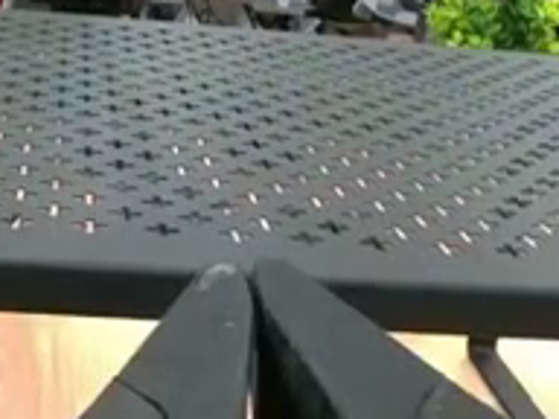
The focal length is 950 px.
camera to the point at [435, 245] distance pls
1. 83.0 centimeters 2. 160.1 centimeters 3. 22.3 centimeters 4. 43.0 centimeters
3
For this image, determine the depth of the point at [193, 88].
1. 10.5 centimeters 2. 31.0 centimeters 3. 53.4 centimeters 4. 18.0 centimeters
2
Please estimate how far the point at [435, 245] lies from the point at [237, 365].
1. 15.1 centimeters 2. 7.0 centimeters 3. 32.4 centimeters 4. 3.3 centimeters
1
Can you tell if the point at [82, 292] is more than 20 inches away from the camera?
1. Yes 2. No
2
